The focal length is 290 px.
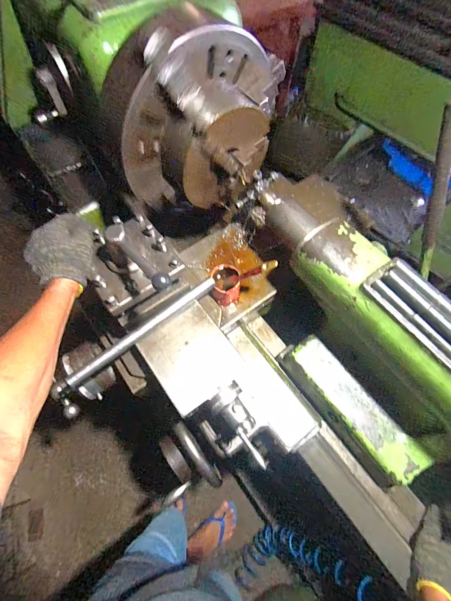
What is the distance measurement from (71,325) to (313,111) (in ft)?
4.91

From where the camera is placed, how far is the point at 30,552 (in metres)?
1.07

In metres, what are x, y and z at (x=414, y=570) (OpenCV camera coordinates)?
(0.321, 0.460, 0.494)

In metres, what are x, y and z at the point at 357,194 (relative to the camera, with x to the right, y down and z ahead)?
(0.737, -0.592, 1.617)

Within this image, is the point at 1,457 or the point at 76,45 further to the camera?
the point at 76,45

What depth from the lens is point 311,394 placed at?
58.5 centimetres

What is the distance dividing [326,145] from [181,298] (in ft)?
4.40

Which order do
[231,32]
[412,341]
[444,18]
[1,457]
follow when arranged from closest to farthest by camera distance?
[1,457]
[412,341]
[231,32]
[444,18]

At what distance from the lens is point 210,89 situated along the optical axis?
0.56 m

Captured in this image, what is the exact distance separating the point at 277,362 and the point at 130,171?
51.0 centimetres

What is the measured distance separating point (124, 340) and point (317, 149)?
144.6 cm

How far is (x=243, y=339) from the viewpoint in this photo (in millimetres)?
637

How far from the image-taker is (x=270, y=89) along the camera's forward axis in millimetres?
640

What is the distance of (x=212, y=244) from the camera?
27.02 inches

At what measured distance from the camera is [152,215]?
66.1 centimetres

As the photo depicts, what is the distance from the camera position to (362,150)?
1535mm

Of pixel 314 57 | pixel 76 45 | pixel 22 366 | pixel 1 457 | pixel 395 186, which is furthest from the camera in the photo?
pixel 395 186

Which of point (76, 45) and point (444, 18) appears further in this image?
point (444, 18)

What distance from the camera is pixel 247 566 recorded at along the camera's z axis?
107.2 cm

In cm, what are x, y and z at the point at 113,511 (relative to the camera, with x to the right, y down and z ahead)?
(-45.3, 85.5, 117.6)

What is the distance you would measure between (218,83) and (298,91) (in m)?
1.12

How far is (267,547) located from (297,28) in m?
2.36

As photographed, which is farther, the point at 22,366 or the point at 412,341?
the point at 412,341
